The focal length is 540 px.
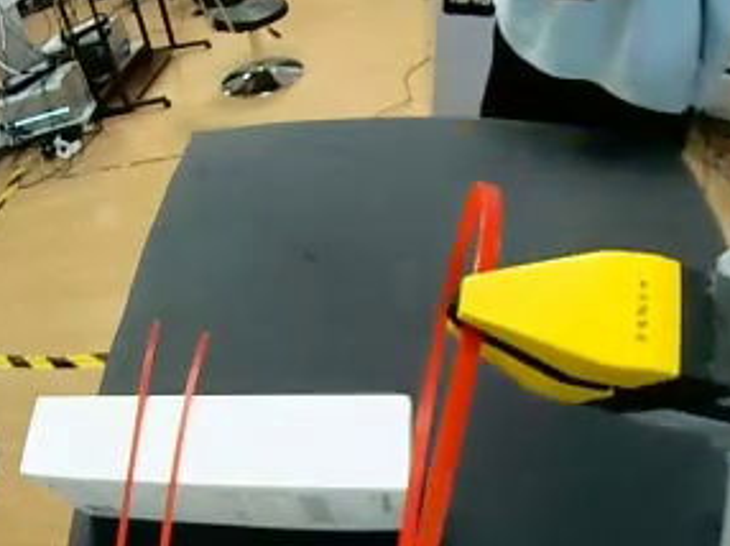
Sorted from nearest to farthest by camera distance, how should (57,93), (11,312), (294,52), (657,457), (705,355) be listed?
(705,355)
(657,457)
(11,312)
(57,93)
(294,52)

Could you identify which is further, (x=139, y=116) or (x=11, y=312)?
(x=139, y=116)

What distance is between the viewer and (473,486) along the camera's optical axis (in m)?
0.395

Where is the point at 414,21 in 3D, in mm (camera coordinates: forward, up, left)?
(2749, 1404, -239)

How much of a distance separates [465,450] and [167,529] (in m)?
0.243

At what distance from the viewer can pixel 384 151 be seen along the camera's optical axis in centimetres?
67.3

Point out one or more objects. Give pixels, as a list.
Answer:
- thin red tape (440, 414)

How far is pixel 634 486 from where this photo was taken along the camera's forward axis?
1.252 ft

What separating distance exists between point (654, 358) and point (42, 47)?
10.651ft

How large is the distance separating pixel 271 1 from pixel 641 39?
1.892 meters

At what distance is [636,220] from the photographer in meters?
0.582

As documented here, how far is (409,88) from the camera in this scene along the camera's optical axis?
2.260m

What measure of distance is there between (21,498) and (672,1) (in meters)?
1.747

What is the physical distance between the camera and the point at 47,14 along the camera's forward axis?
156.64 inches

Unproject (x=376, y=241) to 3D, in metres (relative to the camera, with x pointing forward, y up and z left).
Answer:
(0.571, 0.034, -0.012)

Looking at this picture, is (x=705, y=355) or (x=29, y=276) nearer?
(x=705, y=355)

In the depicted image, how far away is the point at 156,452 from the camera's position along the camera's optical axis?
1.034 feet

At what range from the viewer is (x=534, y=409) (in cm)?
43.4
